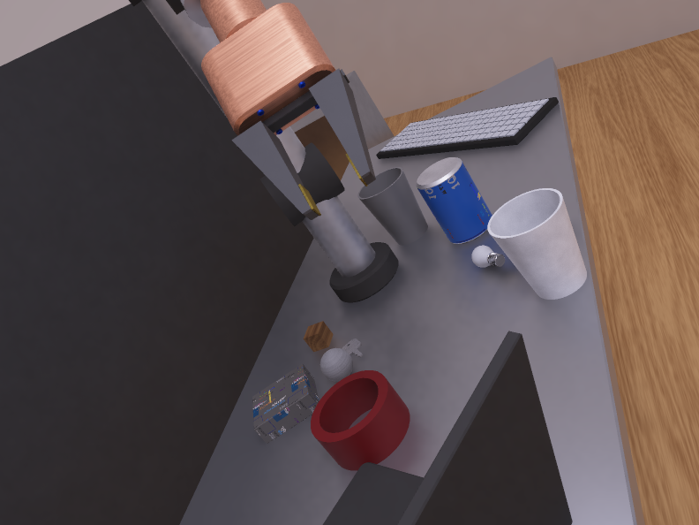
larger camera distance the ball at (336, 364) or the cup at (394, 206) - the cup
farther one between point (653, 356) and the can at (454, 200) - point (653, 356)
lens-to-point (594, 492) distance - 0.49 m
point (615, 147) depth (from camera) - 2.46 m
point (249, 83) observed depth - 0.42 m
